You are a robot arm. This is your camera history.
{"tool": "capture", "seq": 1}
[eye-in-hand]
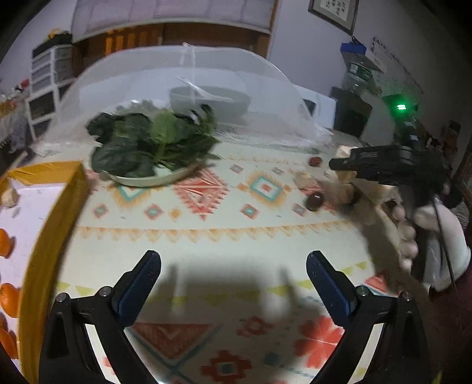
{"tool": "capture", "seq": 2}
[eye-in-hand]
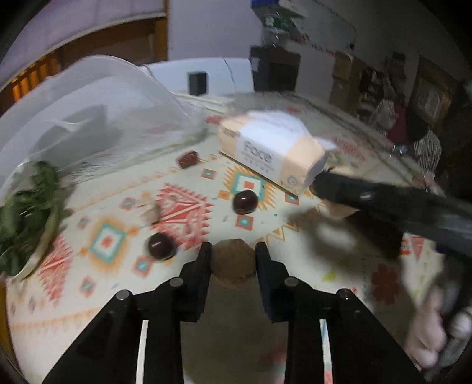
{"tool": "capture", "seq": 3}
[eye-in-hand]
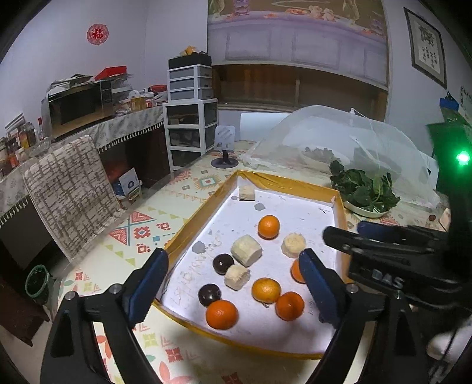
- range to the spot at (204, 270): 230 mm.
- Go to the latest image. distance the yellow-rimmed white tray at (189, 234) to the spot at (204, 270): 60 mm.
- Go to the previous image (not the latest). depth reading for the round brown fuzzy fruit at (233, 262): 104 mm.
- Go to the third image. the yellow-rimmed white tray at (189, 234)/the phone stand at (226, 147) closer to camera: The yellow-rimmed white tray.
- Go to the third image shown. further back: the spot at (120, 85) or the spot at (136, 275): The spot at (120, 85).
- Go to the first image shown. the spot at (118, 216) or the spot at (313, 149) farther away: The spot at (313, 149).
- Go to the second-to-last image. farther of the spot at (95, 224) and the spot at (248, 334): The spot at (95, 224).
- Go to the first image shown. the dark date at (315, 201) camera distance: 227 mm.
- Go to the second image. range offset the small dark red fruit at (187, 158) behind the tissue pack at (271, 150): 38 mm.
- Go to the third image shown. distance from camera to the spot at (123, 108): 1090 mm.
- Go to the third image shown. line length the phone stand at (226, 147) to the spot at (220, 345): 456 mm.
